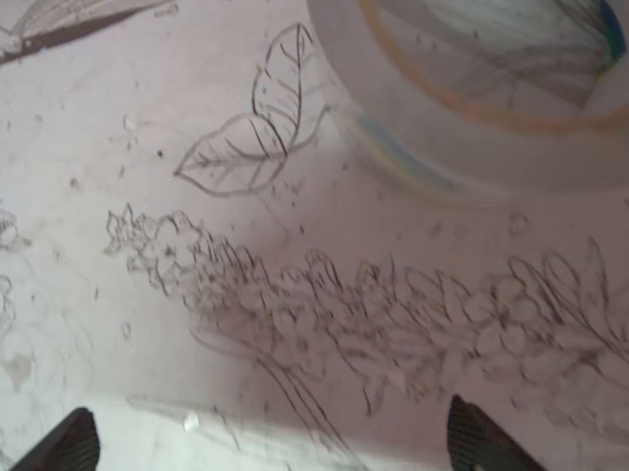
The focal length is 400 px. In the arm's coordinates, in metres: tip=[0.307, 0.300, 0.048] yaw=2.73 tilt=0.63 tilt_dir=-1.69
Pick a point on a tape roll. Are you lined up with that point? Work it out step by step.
Tape roll: at (564, 18)
Where the gripper would land if it went straight down: (297, 386)
Gap right in the picture: about 0.085 m
Gap up in the picture: about 0.109 m
Picture right, in the arm's axes = (cos(yaw), sin(yaw)) = (cos(2.73), sin(2.73)) = (-0.916, 0.400)
Picture up, in the arm's axes = (-sin(yaw), cos(yaw)) = (-0.400, -0.916)
Move = gap right * picture right + gap up * picture up = 0.085 * (-0.916, 0.400) + 0.109 * (-0.400, -0.916) = (-0.121, -0.066) m
Goal = tip + move = (0.307, 0.300) + (-0.121, -0.066) = (0.186, 0.234) m
Length of the move = sqrt((-0.121)^2 + (-0.066)^2) = 0.138 m
Lined up (within 0.02 m)? 0.138 >= 0.02, so no
